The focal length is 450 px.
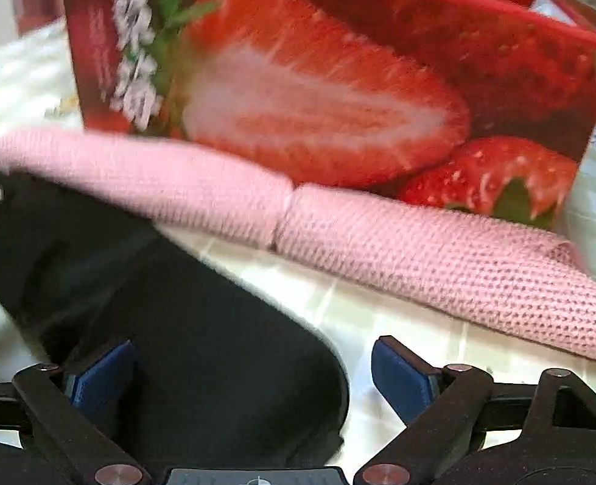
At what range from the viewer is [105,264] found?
173mm

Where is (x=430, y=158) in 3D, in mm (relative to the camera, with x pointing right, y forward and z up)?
(65, 212, 40)

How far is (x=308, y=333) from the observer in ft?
0.537

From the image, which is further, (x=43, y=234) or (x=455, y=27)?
(x=43, y=234)

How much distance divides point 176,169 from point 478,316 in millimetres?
159

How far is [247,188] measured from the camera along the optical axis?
0.212m

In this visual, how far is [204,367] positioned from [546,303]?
145mm

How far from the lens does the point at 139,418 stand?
13.0cm

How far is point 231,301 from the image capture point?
0.165 metres

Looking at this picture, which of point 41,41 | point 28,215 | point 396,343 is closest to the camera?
point 396,343

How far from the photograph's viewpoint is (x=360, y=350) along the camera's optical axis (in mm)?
185

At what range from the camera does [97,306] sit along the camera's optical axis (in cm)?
15.8

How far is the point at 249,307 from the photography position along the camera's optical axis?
165 millimetres

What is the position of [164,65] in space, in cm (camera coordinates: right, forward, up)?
(-7.3, 23.1, 9.8)

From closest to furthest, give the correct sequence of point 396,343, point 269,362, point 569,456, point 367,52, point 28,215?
point 569,456, point 396,343, point 269,362, point 367,52, point 28,215

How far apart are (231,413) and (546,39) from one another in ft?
0.607

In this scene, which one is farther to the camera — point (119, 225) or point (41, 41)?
point (41, 41)

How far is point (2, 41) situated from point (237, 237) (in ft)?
3.724

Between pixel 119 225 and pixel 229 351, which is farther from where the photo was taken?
pixel 119 225

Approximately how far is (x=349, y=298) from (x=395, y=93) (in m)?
0.096

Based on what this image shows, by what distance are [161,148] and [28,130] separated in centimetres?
9.3

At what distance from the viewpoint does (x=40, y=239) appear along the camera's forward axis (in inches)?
7.81

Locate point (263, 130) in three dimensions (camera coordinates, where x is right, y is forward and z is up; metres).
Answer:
(-0.018, 0.237, 0.059)
